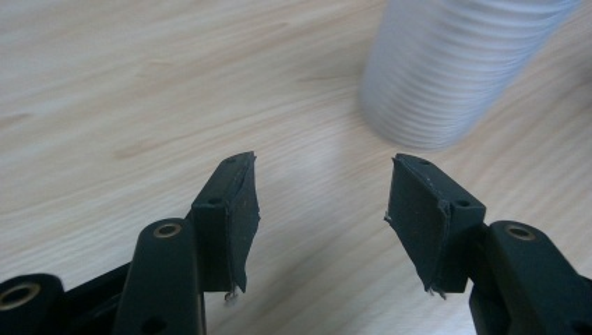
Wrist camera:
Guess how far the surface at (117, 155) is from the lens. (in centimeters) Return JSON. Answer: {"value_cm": 16.5}
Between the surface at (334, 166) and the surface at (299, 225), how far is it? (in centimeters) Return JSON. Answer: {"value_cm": 3.9}
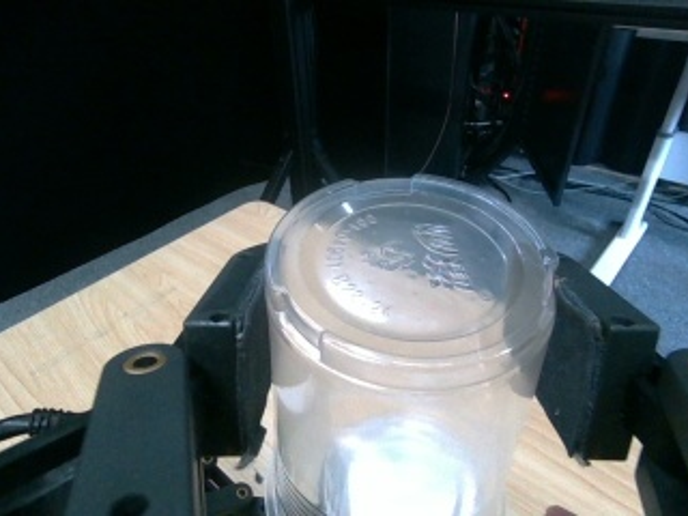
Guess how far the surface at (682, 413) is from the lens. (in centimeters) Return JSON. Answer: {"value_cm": 6.1}
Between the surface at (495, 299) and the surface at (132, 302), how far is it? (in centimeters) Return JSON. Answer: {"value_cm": 47.8}
